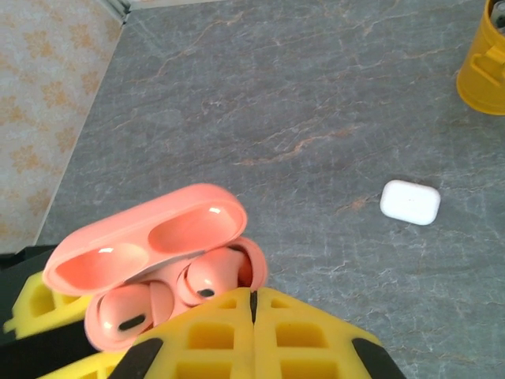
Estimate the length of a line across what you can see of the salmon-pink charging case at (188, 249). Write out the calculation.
True size ≈ 5.4 cm
Edges: (91, 294), (246, 223)
Apparent size = √((246 - 91)² + (294 - 223)²) = 170 px
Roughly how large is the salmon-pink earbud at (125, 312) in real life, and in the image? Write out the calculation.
True size ≈ 1.6 cm
Edges: (98, 319), (151, 306)
Apparent size = √((151 - 98)² + (319 - 306)²) = 55 px
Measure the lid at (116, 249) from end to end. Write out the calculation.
True size ≈ 5.9 cm
Edges: (43, 278), (239, 202)
Apparent size = √((239 - 43)² + (278 - 202)²) = 210 px
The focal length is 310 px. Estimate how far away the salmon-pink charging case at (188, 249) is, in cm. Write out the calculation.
Distance = focal length · true size / apparent size = 310 · 5.4 / 170 = 9.8 cm
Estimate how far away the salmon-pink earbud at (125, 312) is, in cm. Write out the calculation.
Distance = focal length · true size / apparent size = 310 · 1.6 / 55 = 9.0 cm
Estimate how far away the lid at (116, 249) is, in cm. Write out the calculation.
Distance = focal length · true size / apparent size = 310 · 5.9 / 210 = 8.7 cm
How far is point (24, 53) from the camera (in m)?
0.569
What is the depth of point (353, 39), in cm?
45.3
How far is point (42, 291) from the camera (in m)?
0.111
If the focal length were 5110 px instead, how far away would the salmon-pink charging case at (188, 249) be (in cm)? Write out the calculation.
Distance = focal length · true size / apparent size = 5110 · 5.4 / 170 = 162.3 cm
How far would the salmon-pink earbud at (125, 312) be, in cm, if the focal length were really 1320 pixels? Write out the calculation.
Distance = focal length · true size / apparent size = 1320 · 1.6 / 55 = 38.4 cm
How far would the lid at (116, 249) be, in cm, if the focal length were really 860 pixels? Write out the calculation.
Distance = focal length · true size / apparent size = 860 · 5.9 / 210 = 24.2 cm
